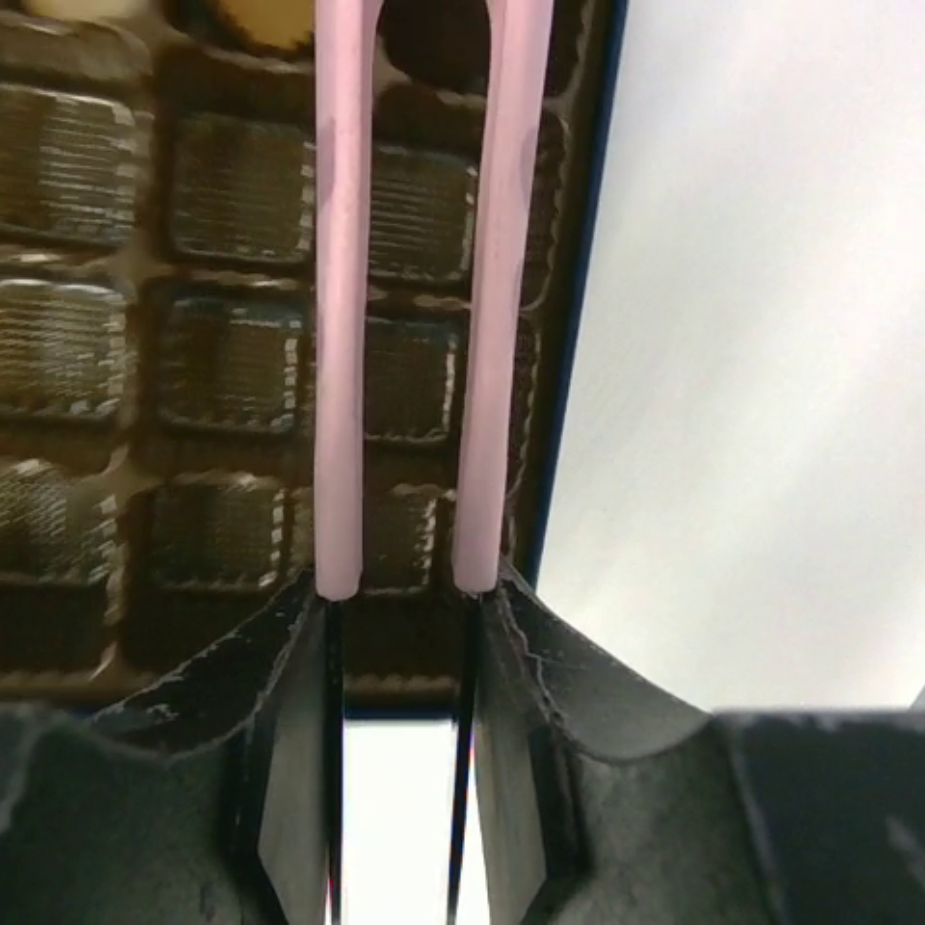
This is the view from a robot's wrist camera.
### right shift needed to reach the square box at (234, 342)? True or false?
false

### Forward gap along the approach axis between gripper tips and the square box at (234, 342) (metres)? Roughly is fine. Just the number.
0.05

